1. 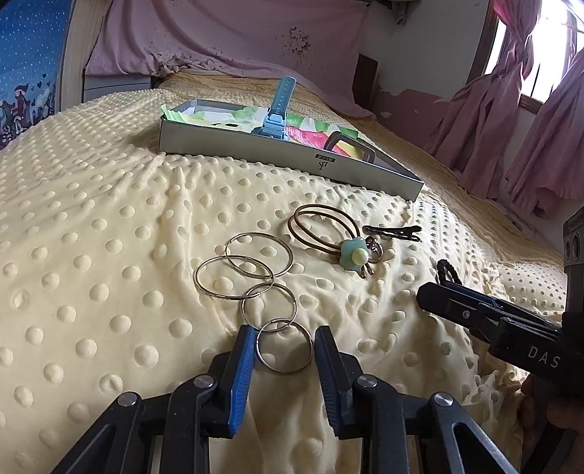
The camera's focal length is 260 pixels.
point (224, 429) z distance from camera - 55 mm.
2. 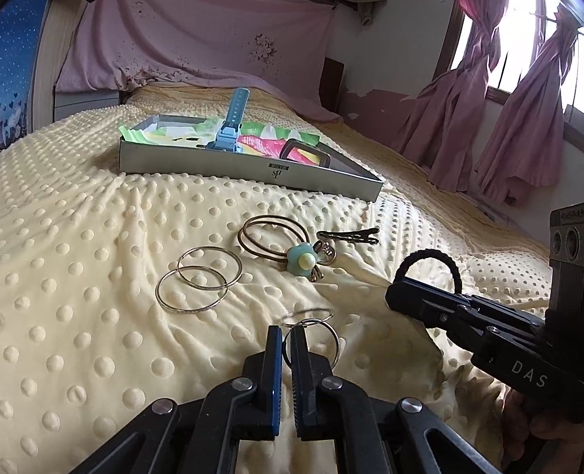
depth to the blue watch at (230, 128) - 270 mm.
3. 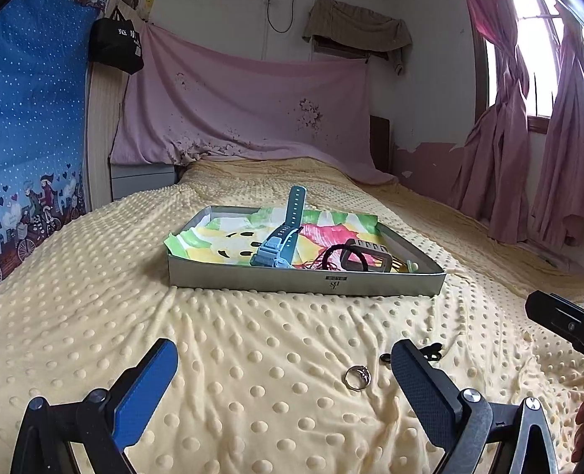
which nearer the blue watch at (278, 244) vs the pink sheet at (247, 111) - The blue watch.
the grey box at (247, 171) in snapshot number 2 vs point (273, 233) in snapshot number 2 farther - The grey box at (247, 171) in snapshot number 2.
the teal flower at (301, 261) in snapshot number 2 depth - 175 mm.
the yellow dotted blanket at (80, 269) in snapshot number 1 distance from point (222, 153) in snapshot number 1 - 187 mm.
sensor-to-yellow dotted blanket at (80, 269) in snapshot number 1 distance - 101 mm.
